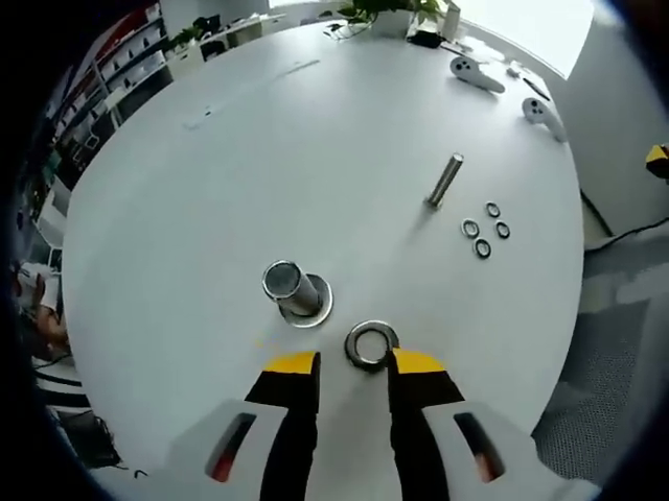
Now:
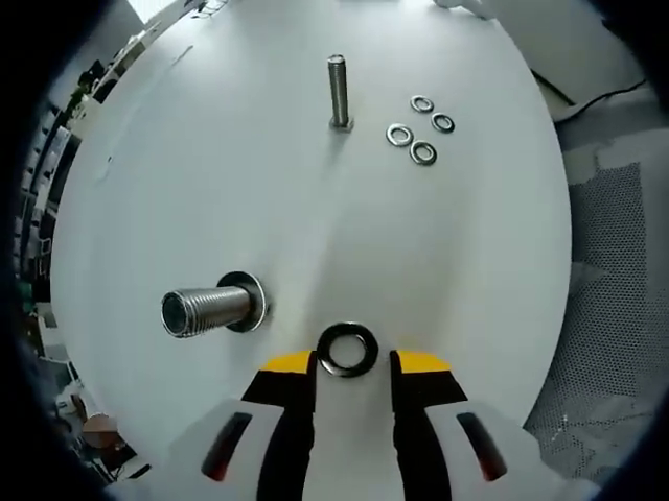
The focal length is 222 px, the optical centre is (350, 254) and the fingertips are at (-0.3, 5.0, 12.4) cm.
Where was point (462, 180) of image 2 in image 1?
[501, 277]
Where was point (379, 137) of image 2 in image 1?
[456, 224]
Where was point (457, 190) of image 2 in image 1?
[495, 283]
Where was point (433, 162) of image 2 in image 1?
[486, 257]
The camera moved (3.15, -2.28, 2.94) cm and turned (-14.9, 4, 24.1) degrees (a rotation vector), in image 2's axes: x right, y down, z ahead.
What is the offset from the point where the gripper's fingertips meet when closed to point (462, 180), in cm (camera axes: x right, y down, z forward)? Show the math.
Match in image 1: (501, 277)
Lens distortion: too large to triangulate
Depth: about 13.0 cm
Right of the camera: about 7.5 cm
Down from the camera: about -5.0 cm
From the fingertips = (right, down, depth) - fingertips = (7.5, -5.0, 13.0) - (-0.3, 5.0, 12.4) = (7.8, -10.0, 0.6) cm
Between the fingers? no
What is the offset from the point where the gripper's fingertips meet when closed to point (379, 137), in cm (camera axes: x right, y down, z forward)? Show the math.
Match in image 1: (456, 224)
Lens distortion: too large to triangulate
Depth: about 13.5 cm
Right of the camera: about 2.0 cm
Down from the camera: about -8.0 cm
From the fingertips = (right, down, depth) - fingertips = (2.0, -8.0, 13.5) - (-0.3, 5.0, 12.4) = (2.3, -13.0, 1.1) cm
Between the fingers? no
